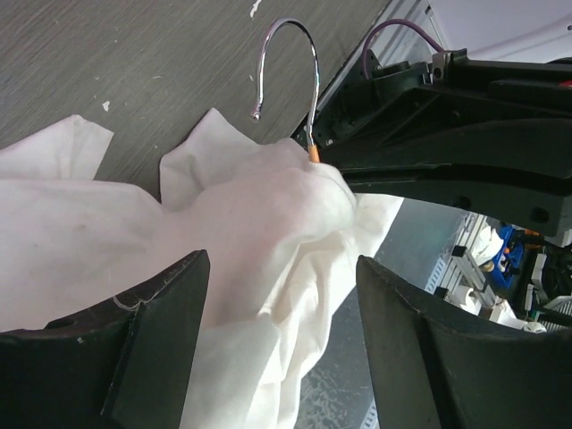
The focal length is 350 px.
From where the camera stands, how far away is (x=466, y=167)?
0.17 meters

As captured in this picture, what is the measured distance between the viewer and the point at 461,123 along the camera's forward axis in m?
0.18

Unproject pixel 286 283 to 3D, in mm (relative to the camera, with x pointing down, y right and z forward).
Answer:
(44, 0, 226)

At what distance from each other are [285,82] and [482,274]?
70.3 cm

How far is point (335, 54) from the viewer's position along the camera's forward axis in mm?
547

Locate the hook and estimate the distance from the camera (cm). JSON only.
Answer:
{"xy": [315, 75], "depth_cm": 51.3}

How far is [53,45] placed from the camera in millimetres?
328

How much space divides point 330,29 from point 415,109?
1.310 ft

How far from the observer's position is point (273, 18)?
1.552ft

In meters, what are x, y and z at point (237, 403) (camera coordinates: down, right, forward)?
(0.076, -0.020, 0.142)

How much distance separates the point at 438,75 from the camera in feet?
0.67

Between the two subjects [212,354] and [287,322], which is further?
[287,322]

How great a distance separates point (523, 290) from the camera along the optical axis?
3171 millimetres

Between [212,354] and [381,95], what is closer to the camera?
[212,354]

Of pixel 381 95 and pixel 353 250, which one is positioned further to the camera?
pixel 381 95

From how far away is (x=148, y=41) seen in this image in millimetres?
379

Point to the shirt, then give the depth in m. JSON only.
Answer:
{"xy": [269, 224], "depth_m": 0.169}

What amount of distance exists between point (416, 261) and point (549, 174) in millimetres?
619

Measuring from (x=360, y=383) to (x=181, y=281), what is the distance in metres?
0.63
